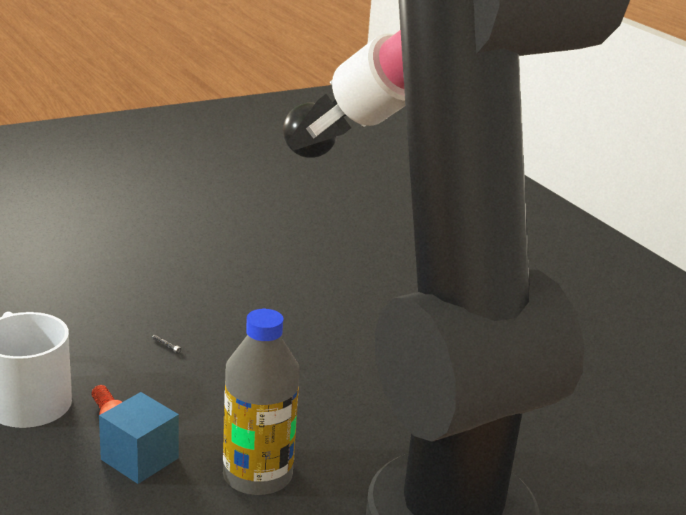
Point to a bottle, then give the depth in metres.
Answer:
(260, 408), 0.893 metres

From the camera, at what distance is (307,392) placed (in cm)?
107.7

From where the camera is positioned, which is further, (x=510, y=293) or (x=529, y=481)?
(x=529, y=481)

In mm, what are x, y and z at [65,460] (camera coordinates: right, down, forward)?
(-247, 181, 957)

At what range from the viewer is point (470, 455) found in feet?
2.70

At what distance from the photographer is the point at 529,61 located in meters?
1.55

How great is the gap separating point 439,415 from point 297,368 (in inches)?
6.67

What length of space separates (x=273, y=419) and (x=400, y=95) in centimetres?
28.8

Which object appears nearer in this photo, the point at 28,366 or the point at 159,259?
the point at 28,366

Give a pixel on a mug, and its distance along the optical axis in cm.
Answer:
(33, 377), 97.2 cm

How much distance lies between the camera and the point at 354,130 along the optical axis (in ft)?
5.64

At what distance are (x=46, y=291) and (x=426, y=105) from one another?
61.7cm

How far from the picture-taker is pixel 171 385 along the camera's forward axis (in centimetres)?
107.0

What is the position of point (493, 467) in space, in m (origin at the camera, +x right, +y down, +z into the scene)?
(0.116, 0.162, 0.834)

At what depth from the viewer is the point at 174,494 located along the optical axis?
0.93 m

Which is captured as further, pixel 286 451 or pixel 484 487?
pixel 286 451

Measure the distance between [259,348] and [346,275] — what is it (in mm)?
422

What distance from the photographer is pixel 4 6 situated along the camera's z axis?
4.49 meters

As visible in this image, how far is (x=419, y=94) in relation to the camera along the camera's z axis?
0.76 metres
